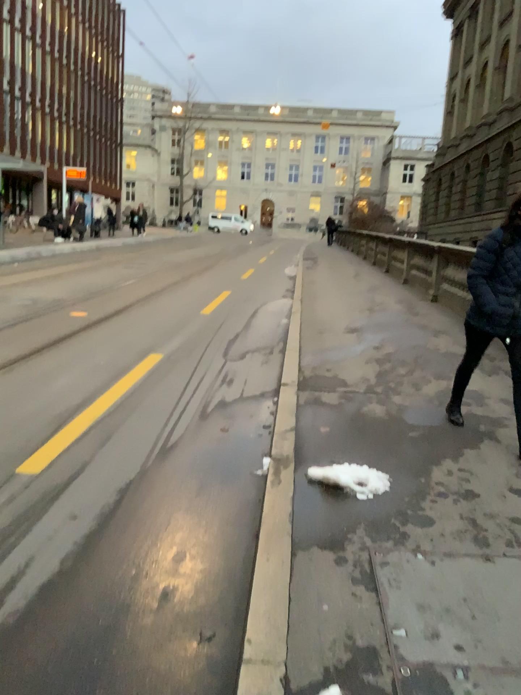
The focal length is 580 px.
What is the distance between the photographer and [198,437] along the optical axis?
4113mm

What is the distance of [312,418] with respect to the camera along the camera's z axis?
4367 millimetres

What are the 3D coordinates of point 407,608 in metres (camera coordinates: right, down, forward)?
(0.57, 1.03, 2.22)

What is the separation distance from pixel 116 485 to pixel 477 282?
256cm

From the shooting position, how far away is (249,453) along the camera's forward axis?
12.7 ft

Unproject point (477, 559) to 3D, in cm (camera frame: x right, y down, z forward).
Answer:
(96, 97, 255)

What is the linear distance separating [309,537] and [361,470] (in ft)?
2.75

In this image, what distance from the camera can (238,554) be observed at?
2676mm

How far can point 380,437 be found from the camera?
3.97 m

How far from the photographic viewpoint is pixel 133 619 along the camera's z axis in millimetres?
2207

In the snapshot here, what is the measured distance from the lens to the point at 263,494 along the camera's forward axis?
3209mm

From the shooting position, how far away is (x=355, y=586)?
2.34 m

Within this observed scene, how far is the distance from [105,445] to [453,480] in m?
2.21

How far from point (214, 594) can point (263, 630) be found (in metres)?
0.36

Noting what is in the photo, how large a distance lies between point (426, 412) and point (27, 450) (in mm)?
2896

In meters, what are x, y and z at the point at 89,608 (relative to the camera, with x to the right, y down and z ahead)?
(-0.66, 1.05, 2.26)

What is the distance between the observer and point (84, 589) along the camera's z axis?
2.37 metres

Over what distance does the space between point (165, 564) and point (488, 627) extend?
4.38 feet
